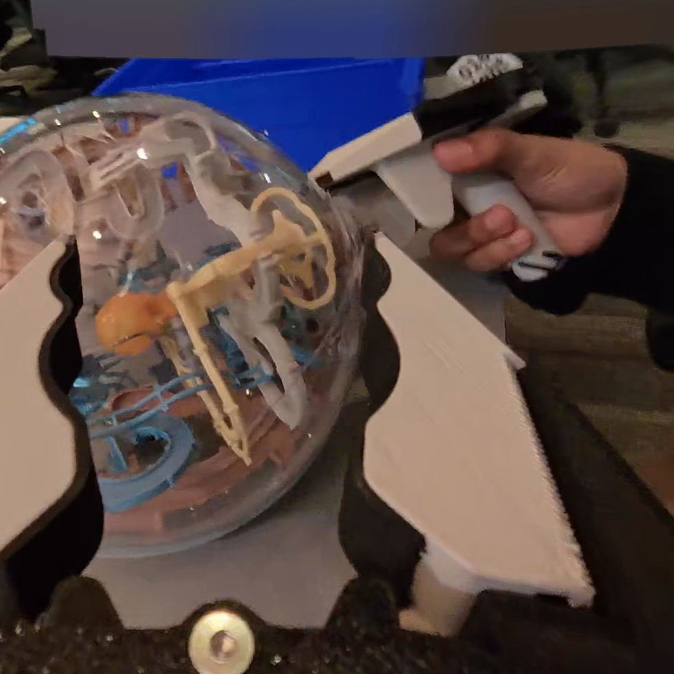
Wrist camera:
(1) How far away does the blue bin near (281, 95) sit from the point where this was shot in centimeters? A rough figure will do.
Solution: 47cm
(2) Relative to the camera, is the surface at (97, 171) nearer than the surface at (372, 213)?
Solution: yes
(3) Estimate depth: the surface at (258, 182). (in centimeters) A rough figure will do.
Solution: 19cm
(4) Is the surface at (635, 350) further away from the camera than the surface at (63, 201)?
Solution: yes
(5) Is the surface at (164, 339) nearer than 40cm to the camera or not?
Solution: yes
(6) Compute the depth of the surface at (577, 397) in camera coordinates. (in centimeters) A rough figure will do.
Solution: 122cm
